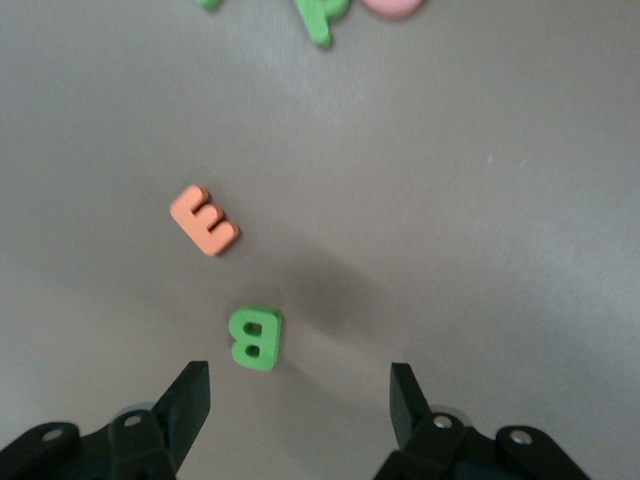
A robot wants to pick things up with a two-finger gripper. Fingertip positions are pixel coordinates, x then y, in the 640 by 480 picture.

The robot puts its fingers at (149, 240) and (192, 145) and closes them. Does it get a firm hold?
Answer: No

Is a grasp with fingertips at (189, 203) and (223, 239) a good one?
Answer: No

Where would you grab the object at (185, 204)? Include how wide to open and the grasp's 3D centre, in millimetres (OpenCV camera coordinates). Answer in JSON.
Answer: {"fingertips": [[178, 247], [237, 192]], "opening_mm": 43, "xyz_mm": [-58, -12, 194]}

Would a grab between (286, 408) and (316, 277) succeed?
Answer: No

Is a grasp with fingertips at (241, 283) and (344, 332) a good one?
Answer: No

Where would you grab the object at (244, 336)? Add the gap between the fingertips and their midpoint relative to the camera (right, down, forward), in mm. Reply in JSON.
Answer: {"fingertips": [[213, 327], [301, 342]], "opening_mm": 47, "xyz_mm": [-35, 47, 201]}

